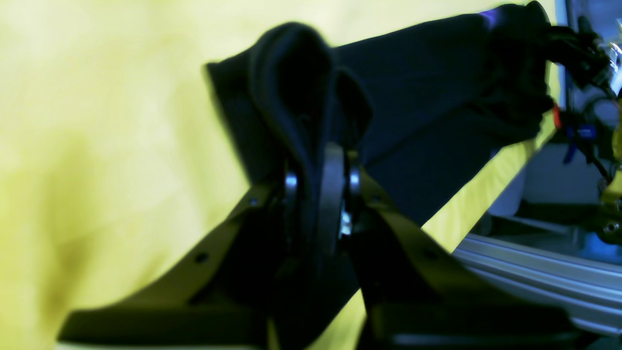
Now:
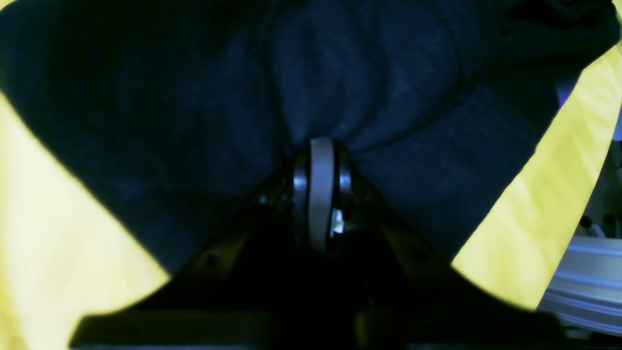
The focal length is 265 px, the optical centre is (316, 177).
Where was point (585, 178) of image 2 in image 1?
[485, 204]
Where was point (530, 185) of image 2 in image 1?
[463, 197]
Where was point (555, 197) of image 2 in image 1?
[471, 208]
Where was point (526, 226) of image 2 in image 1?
[457, 217]
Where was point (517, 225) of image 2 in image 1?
[454, 214]
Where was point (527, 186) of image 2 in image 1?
[462, 197]
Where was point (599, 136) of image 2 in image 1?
[497, 186]
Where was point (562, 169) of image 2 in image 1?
[477, 195]
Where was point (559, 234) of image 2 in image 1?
[468, 227]
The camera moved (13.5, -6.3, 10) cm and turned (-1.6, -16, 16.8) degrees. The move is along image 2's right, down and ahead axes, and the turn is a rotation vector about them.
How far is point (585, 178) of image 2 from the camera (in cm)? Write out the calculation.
Same point in image 1: (485, 204)
Lens distortion: small
Corrected for the turn = (485, 204) rotated by (1.6, 16, -16.8) degrees = (615, 126)
Disparity in y = 126 - 178 = -52 px
Pixels from centre = 126 - 177 = -51 px
Depth = (focal length × move down - pixels from centre × move ahead) / disparity = (265 × (-6.3) - (-51) × 10) / (-52) = (-1669.5 - (-510)) / (-52) = -1159.5 / (-52) = 22.3 cm
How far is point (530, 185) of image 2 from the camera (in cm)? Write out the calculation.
Same point in image 1: (463, 197)
Lens distortion: small
Corrected for the turn = (463, 197) rotated by (1.6, 16, -16.8) degrees = (578, 127)
Disparity in y = 127 - 185 = -58 px
Pixels from centre = 127 - 177 = -50 px
Depth = (focal length × move down - pixels from centre × move ahead) / disparity = (265 × (-6.3) - (-50) × 10) / (-58) = (-1669.5 - (-500)) / (-58) = -1169.5 / (-58) = 20.2 cm
